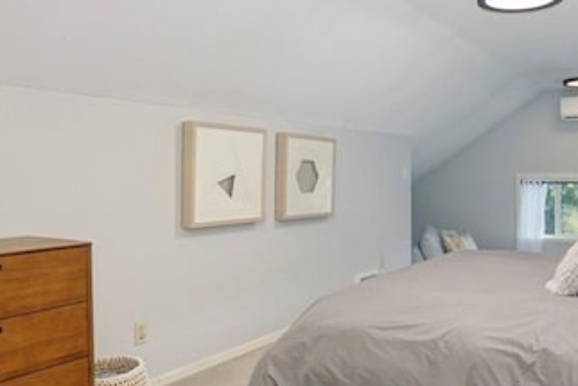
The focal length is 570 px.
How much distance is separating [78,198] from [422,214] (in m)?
4.81

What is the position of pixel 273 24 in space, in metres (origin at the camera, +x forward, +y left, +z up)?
(3.21, 0.07, 0.93)

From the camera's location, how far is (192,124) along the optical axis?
359cm

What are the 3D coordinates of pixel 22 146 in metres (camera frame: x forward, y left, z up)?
(2.90, 1.21, 0.22)

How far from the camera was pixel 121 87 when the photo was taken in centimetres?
319

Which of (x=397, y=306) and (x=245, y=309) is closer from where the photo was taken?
(x=397, y=306)

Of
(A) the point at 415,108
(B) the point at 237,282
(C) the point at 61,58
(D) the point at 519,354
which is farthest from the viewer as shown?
(A) the point at 415,108

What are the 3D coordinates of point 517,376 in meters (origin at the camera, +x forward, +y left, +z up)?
(1.92, -0.81, -0.65)

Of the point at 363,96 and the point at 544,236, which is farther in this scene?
the point at 544,236

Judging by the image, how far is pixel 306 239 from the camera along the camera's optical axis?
470 cm

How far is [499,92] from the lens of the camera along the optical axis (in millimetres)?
5682

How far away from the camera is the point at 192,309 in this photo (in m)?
3.73

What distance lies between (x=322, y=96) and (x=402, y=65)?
0.69m

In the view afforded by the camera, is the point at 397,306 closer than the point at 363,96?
Yes

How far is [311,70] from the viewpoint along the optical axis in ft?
12.7

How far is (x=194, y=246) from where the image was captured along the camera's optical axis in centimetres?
373

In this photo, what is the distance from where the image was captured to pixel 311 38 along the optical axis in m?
3.51

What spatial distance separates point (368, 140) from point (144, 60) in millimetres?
2760

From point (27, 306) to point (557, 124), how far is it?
5.64 meters

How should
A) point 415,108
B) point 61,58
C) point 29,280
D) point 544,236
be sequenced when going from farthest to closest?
point 544,236, point 415,108, point 61,58, point 29,280

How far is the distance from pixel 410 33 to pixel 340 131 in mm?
1325

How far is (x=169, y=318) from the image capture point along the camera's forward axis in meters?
3.57

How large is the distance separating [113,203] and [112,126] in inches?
16.3
